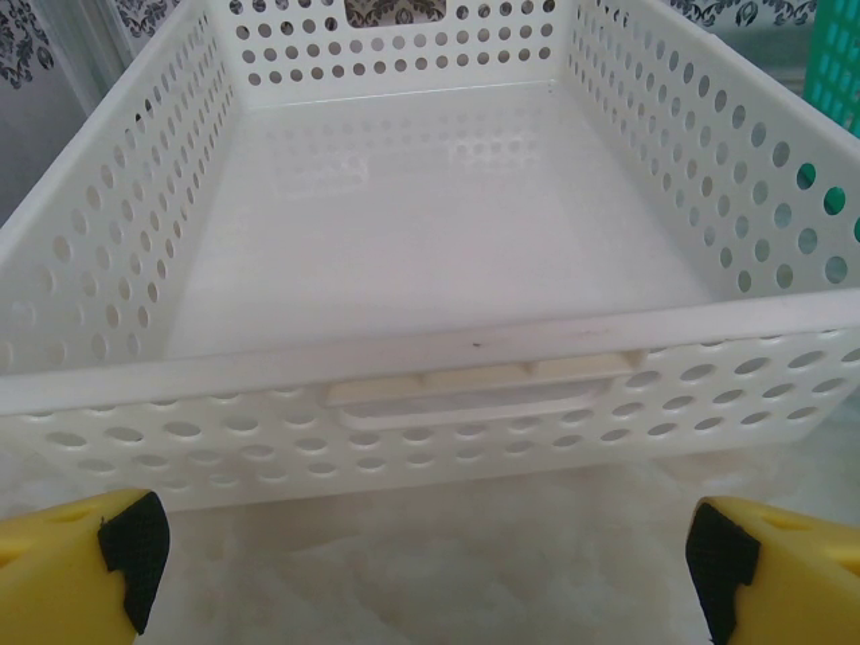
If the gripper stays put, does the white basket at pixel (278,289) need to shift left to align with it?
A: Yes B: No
B
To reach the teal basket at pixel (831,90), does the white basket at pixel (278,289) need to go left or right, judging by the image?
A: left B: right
B
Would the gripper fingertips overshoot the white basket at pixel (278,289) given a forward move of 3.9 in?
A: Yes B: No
B
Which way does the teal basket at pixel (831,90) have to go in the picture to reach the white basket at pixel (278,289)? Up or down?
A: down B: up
A
